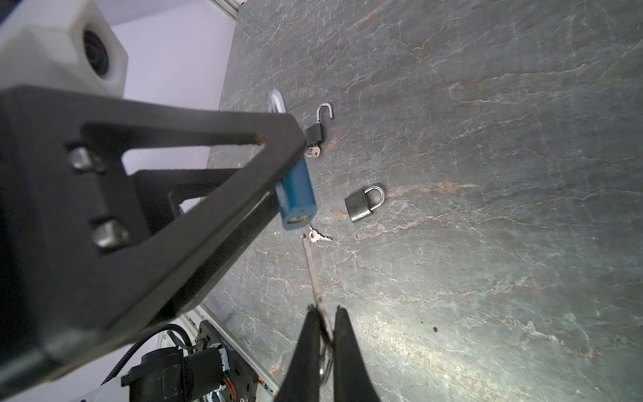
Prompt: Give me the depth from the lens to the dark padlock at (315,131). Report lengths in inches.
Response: 13.7in

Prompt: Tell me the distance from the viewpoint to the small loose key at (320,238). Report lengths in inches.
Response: 12.7in

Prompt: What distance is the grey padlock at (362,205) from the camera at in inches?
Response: 10.8in

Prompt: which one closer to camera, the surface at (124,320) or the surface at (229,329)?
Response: the surface at (124,320)

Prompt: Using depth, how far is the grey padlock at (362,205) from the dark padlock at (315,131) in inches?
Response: 5.5in

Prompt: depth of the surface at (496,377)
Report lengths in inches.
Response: 7.4in

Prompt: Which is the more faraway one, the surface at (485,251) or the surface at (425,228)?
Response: the surface at (425,228)

